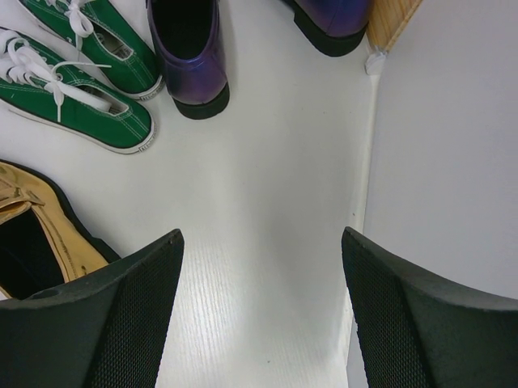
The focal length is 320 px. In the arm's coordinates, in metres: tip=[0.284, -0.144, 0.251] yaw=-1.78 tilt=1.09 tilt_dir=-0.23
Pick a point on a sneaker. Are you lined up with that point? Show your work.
Sneaker: at (44, 88)
Going straight down, the gripper lands at: (255, 252)
Error right in the picture ≈ -0.231 m
Error up in the picture ≈ 0.175 m
Picture right, in the arm's axes = (cos(yaw), sin(yaw)) = (cos(-1.78), sin(-1.78)) = (-0.208, -0.978)
Picture up, in the arm's axes = (-sin(yaw), cos(yaw)) = (0.978, -0.208)
Move = error right · picture right + error up · picture up = -0.231 · (-0.208, -0.978) + 0.175 · (0.978, -0.208) = (0.219, 0.190) m
Target = tip + move = (0.284, -0.144) + (0.219, 0.190) = (0.503, 0.046) m
Distance to move = √(0.219² + 0.190²) = 0.290 m
Lined up (within 0.02 m)? 0.290 ≥ 0.02, so no
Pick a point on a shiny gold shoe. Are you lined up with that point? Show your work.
Shiny gold shoe: at (29, 234)
Going straight down, the gripper lands at: (255, 252)
Error right in the picture ≈ -0.253 m
Error up in the picture ≈ 0.020 m
Picture right, in the arm's axes = (cos(yaw), sin(yaw)) = (cos(-1.78), sin(-1.78)) = (-0.208, -0.978)
Picture up, in the arm's axes = (-sin(yaw), cos(yaw)) = (0.978, -0.208)
Move = error right · picture right + error up · picture up = -0.253 · (-0.208, -0.978) + 0.020 · (0.978, -0.208) = (0.072, 0.243) m
Target = tip + move = (0.284, -0.144) + (0.072, 0.243) = (0.356, 0.099) m
Distance to move = √(0.072² + 0.243²) = 0.253 m
Lined up (within 0.02 m)? 0.253 ≥ 0.02, so no
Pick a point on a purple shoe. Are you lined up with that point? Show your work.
Purple shoe: at (186, 34)
Going straight down, the gripper lands at: (255, 252)
Error right in the picture ≈ -0.076 m
Error up in the picture ≈ 0.233 m
Picture right, in the arm's axes = (cos(yaw), sin(yaw)) = (cos(-1.78), sin(-1.78)) = (-0.208, -0.978)
Picture up, in the arm's axes = (-sin(yaw), cos(yaw)) = (0.978, -0.208)
Move = error right · picture right + error up · picture up = -0.076 · (-0.208, -0.978) + 0.233 · (0.978, -0.208) = (0.244, 0.026) m
Target = tip + move = (0.284, -0.144) + (0.244, 0.026) = (0.528, -0.118) m
Distance to move = √(0.244² + 0.026²) = 0.245 m
Lined up (within 0.02 m)? 0.245 ≥ 0.02, so no
